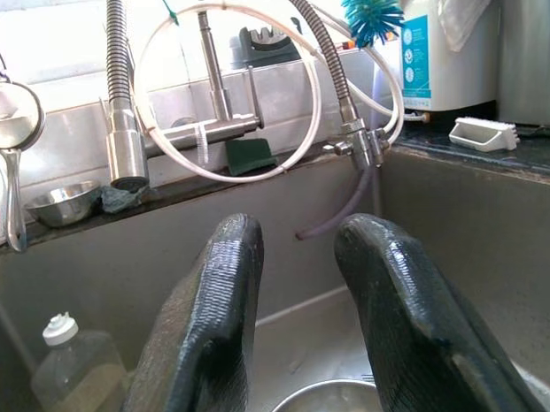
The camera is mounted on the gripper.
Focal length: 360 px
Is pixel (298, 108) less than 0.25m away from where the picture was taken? Nope.
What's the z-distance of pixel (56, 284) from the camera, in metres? 0.403m.
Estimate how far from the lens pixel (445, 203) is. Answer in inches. 15.6in.
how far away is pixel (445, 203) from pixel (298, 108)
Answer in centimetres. 23.8cm.
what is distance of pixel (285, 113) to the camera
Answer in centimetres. 50.1cm.
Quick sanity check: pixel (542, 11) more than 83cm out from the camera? Nope.
